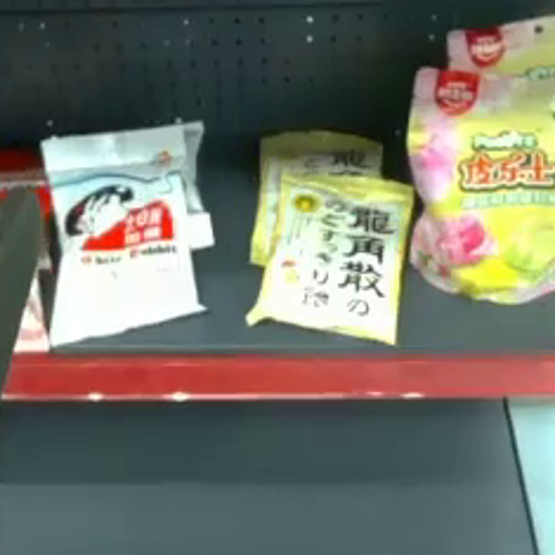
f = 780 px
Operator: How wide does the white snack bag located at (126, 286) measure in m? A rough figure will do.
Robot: 0.13 metres
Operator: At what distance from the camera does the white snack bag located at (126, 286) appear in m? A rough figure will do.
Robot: 0.72 metres
